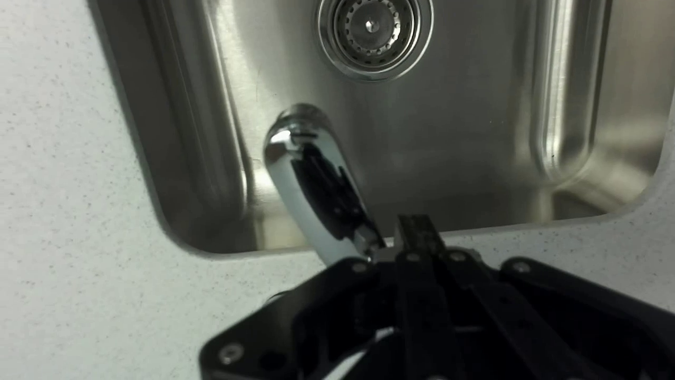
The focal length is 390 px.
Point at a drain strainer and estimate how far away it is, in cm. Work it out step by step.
Position in the image: (373, 30)
Opposite edges: (320, 40), (428, 40)
Span in the image = 428 - 320 = 108 px
Real span ≈ 11.1 cm
Depth = focal length × real span / span in the image = 390 × 11.1 / 108 = 40.1 cm
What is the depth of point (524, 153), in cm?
42.7
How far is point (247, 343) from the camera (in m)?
0.089
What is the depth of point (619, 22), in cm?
33.5
